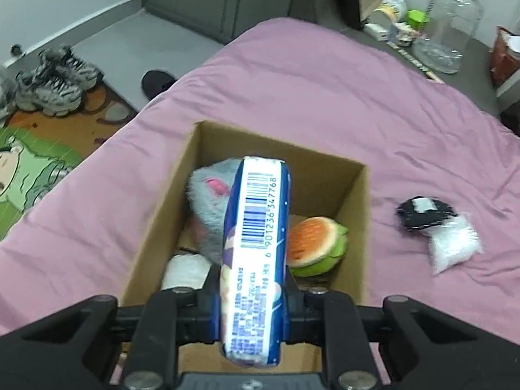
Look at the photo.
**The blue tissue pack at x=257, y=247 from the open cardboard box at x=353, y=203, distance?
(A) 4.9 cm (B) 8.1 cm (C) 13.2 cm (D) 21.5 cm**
D

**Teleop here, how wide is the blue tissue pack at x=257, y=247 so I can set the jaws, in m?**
0.020 m.

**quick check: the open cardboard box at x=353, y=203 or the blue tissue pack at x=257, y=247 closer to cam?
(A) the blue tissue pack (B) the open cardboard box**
A

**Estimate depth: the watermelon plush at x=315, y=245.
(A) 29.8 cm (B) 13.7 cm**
A

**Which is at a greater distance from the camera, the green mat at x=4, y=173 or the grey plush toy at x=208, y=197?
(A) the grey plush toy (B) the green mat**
B

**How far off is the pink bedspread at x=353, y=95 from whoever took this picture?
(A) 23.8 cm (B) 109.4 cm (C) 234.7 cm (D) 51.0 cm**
D

